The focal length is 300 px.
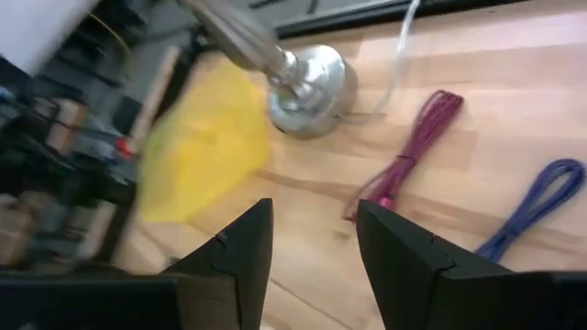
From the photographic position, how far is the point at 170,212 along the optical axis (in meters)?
0.49

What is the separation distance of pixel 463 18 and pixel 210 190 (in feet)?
1.34

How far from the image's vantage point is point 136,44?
12.627 ft

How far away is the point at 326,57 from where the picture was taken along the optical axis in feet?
1.26

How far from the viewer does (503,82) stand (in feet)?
0.92

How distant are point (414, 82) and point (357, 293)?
23.7 cm

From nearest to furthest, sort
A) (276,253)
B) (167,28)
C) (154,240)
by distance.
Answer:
(276,253)
(154,240)
(167,28)

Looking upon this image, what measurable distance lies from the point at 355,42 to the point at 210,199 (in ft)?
1.07

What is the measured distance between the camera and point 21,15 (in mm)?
235

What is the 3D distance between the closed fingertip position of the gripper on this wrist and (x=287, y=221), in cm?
28.4

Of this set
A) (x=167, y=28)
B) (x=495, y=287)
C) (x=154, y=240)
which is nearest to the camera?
(x=495, y=287)

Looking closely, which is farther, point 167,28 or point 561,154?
point 167,28

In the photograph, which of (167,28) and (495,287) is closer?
(495,287)

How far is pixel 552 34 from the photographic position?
0.27m

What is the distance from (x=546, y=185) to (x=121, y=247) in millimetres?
724

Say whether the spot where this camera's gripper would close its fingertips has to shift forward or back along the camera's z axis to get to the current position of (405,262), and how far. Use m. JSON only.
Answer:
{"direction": "back", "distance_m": 0.037}

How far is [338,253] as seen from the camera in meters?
0.33

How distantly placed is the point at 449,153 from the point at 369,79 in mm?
143

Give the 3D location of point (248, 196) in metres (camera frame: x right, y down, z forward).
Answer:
(-0.065, 0.050, 0.448)

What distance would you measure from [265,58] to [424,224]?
23.6 centimetres

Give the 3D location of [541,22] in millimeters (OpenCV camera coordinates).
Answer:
(232, -131, 276)

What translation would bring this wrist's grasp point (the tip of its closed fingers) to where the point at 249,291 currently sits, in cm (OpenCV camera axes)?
(-2.0, 1.0, -4.2)

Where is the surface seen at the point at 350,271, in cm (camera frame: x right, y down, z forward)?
(6.2, 11.4, 31.3)

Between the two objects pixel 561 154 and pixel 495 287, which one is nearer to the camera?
pixel 495 287

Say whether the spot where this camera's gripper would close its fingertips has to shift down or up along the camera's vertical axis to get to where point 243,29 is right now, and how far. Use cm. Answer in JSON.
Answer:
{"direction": "up", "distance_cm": 15.3}

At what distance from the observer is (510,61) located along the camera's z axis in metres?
0.28

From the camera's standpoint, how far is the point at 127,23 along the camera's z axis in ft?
12.25
